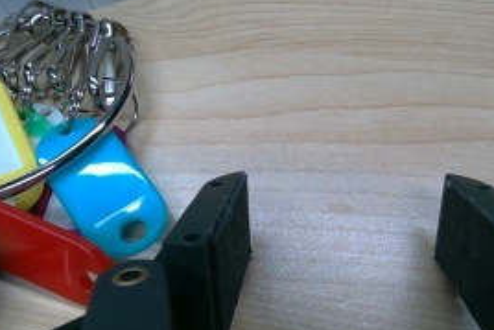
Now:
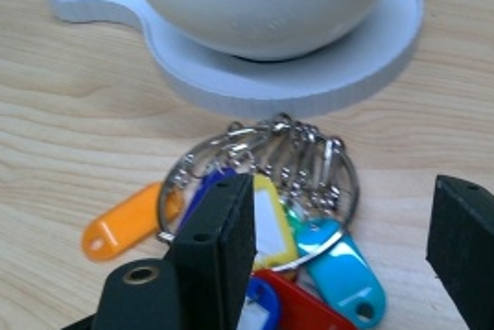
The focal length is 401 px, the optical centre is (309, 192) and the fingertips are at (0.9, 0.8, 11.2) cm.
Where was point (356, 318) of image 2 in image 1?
[118, 241]
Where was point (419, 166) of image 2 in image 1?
[229, 49]
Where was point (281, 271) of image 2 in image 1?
[3, 193]
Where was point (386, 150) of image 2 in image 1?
[187, 36]
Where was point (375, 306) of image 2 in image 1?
[149, 224]
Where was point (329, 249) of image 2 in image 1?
[81, 156]
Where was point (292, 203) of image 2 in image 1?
[49, 111]
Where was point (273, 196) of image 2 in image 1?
out of view
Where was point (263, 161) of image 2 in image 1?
[9, 64]
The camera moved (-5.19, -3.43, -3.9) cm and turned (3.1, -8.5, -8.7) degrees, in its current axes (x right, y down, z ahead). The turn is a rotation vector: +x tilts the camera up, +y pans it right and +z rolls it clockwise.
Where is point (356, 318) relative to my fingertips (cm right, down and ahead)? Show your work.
Same point in image 1: (118, 241)
Lens distortion: small
With the camera's turn undone = (118, 241) rotated by (-3.1, 8.5, 8.7) degrees = (179, 236)
Disparity in x = 179 − 356 = -177 px
Pixels from centre = 179 − 309 = -130 px
Depth = (focal length × move right − pixels from centre × move ahead) ÷ disparity = (401 × (-5.19) − (-130) × (-3.9)) ÷ (-177) = (-2081.19 − 507) ÷ (-177) = -2588.19 ÷ (-177) = 14.6 cm
Right of the camera = (x − centre x) × depth ÷ focal length = (356 − 309) × 14.6 ÷ 401 = 1.7 cm
Down from the camera = (y − centre y) × depth ÷ focal length = (318 − 192) × 14.6 ÷ 401 = 4.6 cm
Offset = (right, down, depth) − fingertips = (1.7, 4.6, 14.6) − (0.9, 0.8, 11.2) = (0.8, 3.8, 3.4) cm
Is that point where the fingertips would close? no
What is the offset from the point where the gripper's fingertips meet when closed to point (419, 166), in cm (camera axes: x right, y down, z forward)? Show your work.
Same point in image 1: (229, 49)
Lens distortion: small
With the camera's turn undone = (229, 49) rotated by (-3.1, 8.5, 8.7) degrees = (310, 69)
Disparity in x = 310 − 419 = -109 px
Pixels from centre = 310 − 309 = 1 px
Depth = (focal length × move right − pixels from centre × move ahead) ÷ disparity = (401 × (-5.19) − 1 × (-3.9)) ÷ (-109) = (-2081.19 − (-3.9)) ÷ (-109) = -2077.29 ÷ (-109) = 19.1 cm
Right of the camera = (x − centre x) × depth ÷ focal length = (419 − 309) × 19.1 ÷ 401 = 5.2 cm
Down from the camera = (y − centre y) × depth ÷ focal length = (166 − 192) × 19.1 ÷ 401 = -1.2 cm
Offset = (right, down, depth) − fingertips = (5.2, -1.2, 19.1) − (0.9, 0.8, 11.2) = (4.3, -2.0, 7.9) cm
Is that point where the fingertips would close? no
